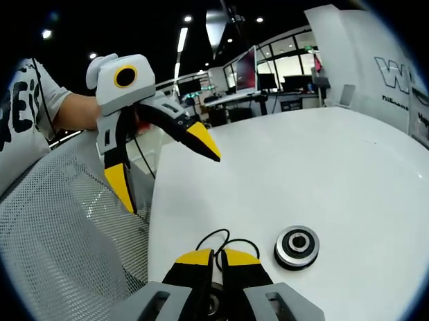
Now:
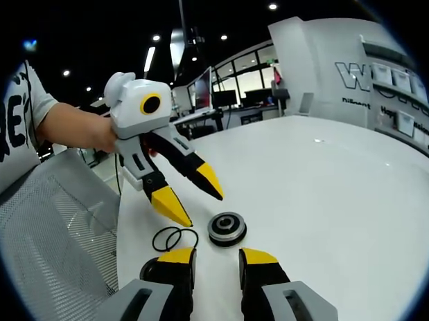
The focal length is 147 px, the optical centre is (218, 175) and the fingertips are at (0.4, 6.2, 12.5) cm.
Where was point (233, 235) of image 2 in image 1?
[308, 260]
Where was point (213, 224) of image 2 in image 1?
[284, 242]
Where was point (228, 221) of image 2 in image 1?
[302, 239]
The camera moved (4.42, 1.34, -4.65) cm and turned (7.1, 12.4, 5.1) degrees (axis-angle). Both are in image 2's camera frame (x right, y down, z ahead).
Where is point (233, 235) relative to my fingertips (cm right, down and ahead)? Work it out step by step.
In image 1: (308, 260)
Lens distortion: too large to triangulate
Depth ≈ 14.0 cm
Right of the camera ≈ 1.6 cm
Down from the camera ≈ 6.2 cm
From the fingertips = (right, down, depth) - fingertips = (1.6, 6.2, 14.0) - (0.4, 6.2, 12.5) = (1.2, 0.0, 1.5) cm
If I closed now, would that point be between the fingertips? maybe
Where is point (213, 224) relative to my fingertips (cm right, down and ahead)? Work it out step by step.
In image 1: (284, 242)
Lens distortion: too large to triangulate
Depth ≈ 15.9 cm
Right of the camera ≈ -0.5 cm
Down from the camera ≈ 5.6 cm
From the fingertips = (right, down, depth) - fingertips = (-0.5, 5.6, 15.9) - (0.4, 6.2, 12.5) = (-0.9, -0.6, 3.4) cm
If I closed now, would that point be between the fingertips? no
